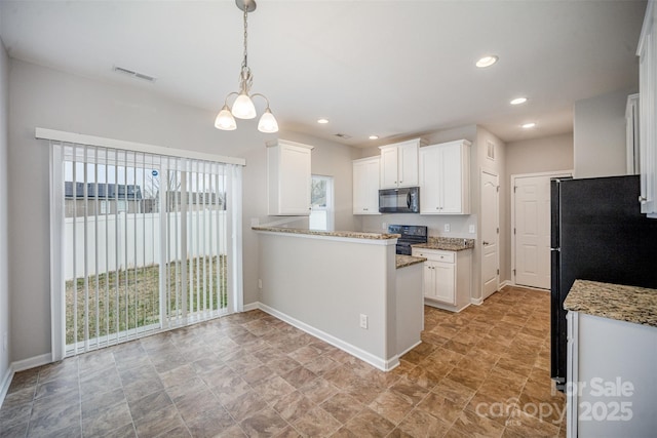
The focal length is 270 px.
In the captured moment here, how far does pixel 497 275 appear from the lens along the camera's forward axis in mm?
4820

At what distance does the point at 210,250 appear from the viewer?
11.6ft

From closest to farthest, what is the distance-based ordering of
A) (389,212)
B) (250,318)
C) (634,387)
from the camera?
(634,387) < (250,318) < (389,212)

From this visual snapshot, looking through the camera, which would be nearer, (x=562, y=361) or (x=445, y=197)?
(x=562, y=361)

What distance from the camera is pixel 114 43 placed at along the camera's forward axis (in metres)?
2.13

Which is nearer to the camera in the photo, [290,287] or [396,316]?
[396,316]

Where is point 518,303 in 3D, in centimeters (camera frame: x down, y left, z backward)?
(130, -294, -419)

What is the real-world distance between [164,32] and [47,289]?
2.52 m

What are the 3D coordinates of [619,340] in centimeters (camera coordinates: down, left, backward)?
(57, -136, -127)

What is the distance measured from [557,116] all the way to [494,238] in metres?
2.00

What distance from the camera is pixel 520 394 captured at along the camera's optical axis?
6.78 feet

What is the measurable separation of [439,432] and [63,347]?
132 inches

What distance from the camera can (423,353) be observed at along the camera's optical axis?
2.71 metres

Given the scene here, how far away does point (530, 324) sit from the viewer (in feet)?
11.0

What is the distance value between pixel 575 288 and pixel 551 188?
0.85 m

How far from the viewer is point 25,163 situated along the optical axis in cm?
241

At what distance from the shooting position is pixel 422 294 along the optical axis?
2902mm

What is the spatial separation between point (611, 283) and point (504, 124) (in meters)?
3.03

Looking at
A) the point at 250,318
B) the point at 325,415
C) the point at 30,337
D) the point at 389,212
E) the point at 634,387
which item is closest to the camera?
the point at 634,387

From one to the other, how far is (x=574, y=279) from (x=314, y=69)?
107 inches

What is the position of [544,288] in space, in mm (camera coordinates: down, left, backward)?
(1239, -3835, -4816)

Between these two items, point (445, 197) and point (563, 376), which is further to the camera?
point (445, 197)

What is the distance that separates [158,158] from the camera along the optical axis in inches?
123
